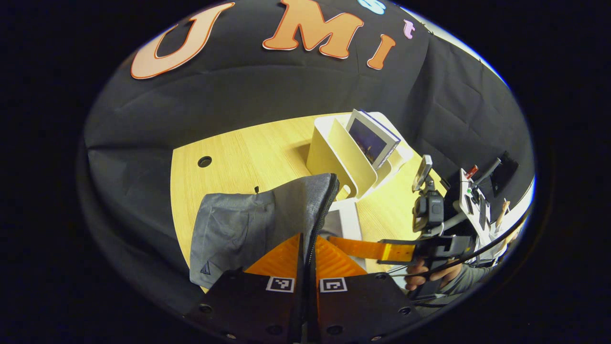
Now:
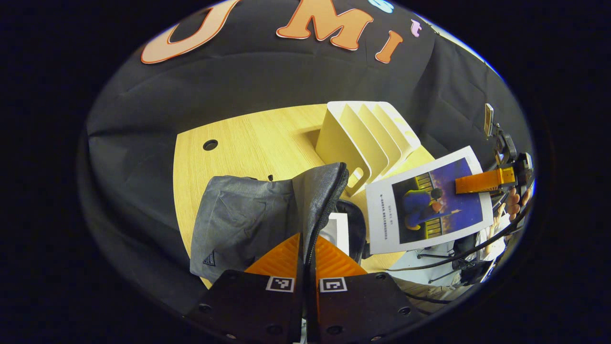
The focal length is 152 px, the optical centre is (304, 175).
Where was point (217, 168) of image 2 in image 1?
[211, 185]
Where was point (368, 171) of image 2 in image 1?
[355, 189]
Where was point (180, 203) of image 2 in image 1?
[178, 217]
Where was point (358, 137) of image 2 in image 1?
[347, 152]
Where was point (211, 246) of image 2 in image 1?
[207, 257]
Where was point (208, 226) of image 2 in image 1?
[203, 240]
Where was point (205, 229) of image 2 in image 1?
[201, 242]
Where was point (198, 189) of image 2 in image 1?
[194, 205]
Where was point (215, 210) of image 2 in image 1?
[209, 226]
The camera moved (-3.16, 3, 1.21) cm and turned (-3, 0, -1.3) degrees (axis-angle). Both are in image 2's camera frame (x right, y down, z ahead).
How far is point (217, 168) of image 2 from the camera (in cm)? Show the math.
In image 1: (211, 185)
Lens distortion: too large to triangulate
Depth ~ 41.3 cm
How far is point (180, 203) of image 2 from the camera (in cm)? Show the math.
In image 1: (178, 217)
Lens distortion: too large to triangulate
Depth ~ 32.4 cm
